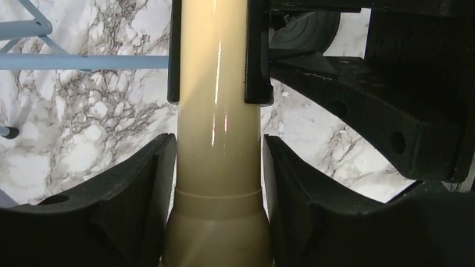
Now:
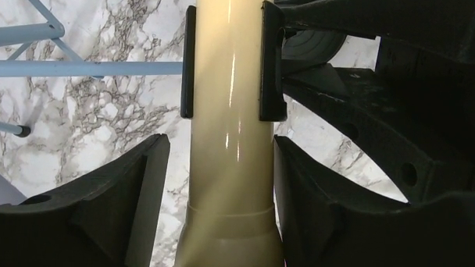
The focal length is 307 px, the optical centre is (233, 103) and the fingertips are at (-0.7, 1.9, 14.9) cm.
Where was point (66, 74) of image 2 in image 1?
[54, 67]
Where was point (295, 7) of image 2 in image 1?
out of view
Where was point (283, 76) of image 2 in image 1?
[271, 60]
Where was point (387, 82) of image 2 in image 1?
[376, 66]
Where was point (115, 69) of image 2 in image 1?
[104, 62]
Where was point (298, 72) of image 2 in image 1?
[287, 58]
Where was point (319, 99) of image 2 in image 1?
[308, 80]
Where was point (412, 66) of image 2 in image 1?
[399, 45]
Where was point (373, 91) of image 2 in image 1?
[361, 72]
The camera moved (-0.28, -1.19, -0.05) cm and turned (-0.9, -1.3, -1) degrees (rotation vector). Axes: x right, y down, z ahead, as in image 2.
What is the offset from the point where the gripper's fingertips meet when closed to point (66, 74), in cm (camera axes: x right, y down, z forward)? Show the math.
Match in image 1: (54, 67)
Lens distortion: small
With the camera's turn undone = (54, 67) rotated by (0.9, 1.3, 1) degrees = (64, 60)
Disparity in y = 60 - 74 = -14 px
Pixels from centre = 60 - 103 = -43 px
Depth = (focal length * move down - pixels from centre * move ahead) / disparity = (307 * (-1.19) - (-43) * (-0.05)) / (-14) = (-365.33 - 2.15) / (-14) = -367.48 / (-14) = 26.2 cm
Right of the camera = (x - centre x) * depth / focal length = (66 - 233) * 26.2 / 307 = -14.3 cm
Down from the camera = (y - centre y) * depth / focal length = (74 - 103) * 26.2 / 307 = -2.5 cm
From the fingertips = (right, down, depth) - fingertips = (-14.3, -2.5, 26.2) - (-0.7, 1.9, 14.9) = (-13.6, -4.4, 11.3) cm
Is that point where the fingertips would close? no
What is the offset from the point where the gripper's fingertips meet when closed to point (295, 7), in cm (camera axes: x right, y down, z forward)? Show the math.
Match in image 1: out of view, so can't triangulate
Estimated depth ≈ 13.9 cm
Right of the camera = (x - centre x) * depth / focal length = (295 - 233) * 13.9 / 307 = 2.8 cm
Down from the camera = (y - centre y) * depth / focal length = (7 - 103) * 13.9 / 307 = -4.3 cm
From the fingertips = (right, down, depth) - fingertips = (2.8, -4.3, 13.9) - (-0.7, 1.9, 14.9) = (3.5, -6.2, -1.0) cm
Is that point where the fingertips would close? no
